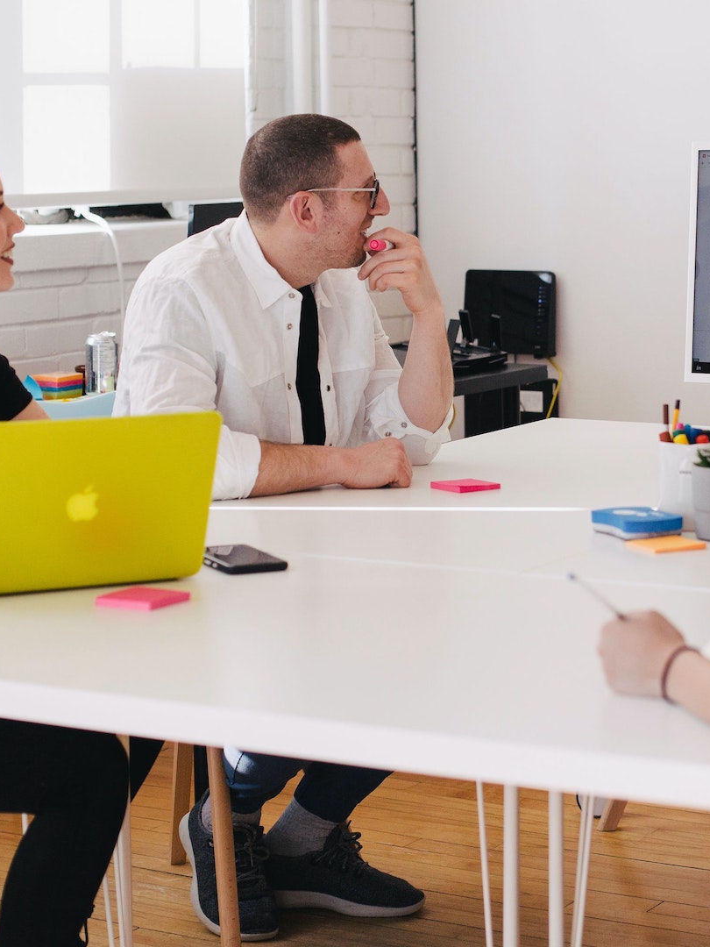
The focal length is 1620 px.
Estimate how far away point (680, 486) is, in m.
1.973
